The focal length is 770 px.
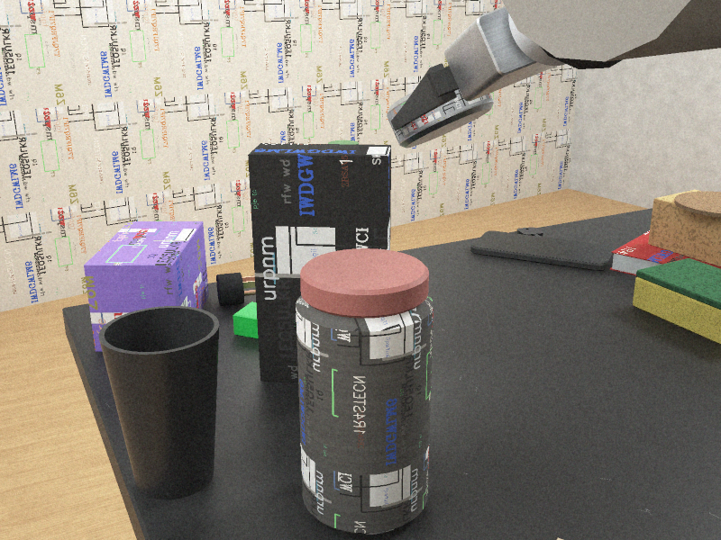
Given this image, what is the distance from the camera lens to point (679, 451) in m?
0.50

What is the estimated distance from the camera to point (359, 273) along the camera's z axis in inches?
15.59

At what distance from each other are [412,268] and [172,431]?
0.17 metres

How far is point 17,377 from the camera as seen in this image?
2.31 m

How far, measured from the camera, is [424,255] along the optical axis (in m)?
0.87

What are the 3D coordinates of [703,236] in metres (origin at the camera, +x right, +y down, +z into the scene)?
(0.345, -0.034, 0.778)

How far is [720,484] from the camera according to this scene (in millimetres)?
466

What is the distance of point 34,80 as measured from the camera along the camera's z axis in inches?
103.77

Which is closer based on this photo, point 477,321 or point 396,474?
point 396,474

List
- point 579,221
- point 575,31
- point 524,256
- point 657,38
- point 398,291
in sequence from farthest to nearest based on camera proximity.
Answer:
1. point 579,221
2. point 524,256
3. point 398,291
4. point 575,31
5. point 657,38

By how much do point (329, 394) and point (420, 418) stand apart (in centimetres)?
5.3

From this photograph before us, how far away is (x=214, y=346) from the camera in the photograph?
1.442ft

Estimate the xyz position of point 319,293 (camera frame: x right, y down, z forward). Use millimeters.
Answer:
(-20, 12, 382)

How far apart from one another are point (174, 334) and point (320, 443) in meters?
0.13

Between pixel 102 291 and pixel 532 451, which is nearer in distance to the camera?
pixel 532 451

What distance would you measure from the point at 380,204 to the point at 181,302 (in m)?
0.21

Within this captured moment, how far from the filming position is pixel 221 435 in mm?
521
